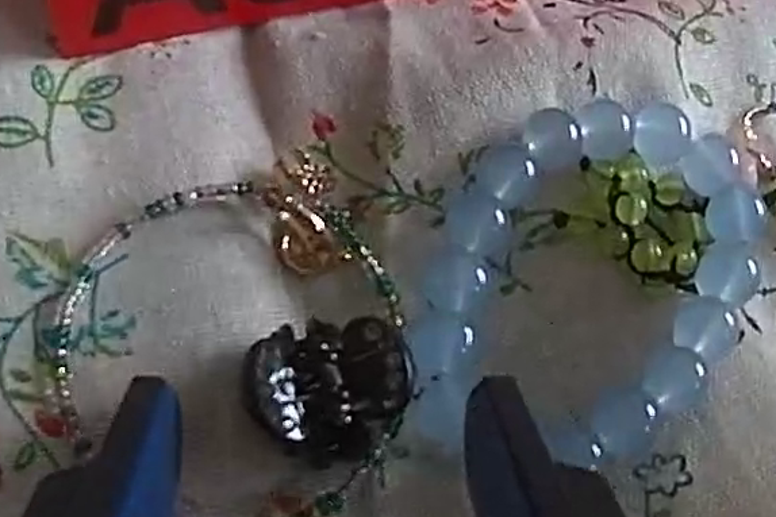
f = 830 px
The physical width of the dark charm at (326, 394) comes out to 25 mm.
